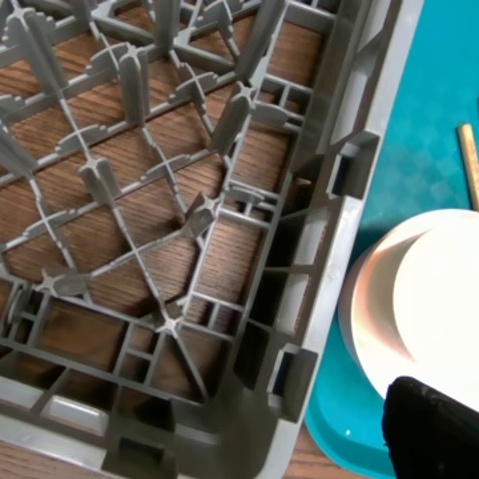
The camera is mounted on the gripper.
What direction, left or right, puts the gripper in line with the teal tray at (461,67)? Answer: Right!
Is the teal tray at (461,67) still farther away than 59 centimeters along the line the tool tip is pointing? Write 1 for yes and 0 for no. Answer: 0
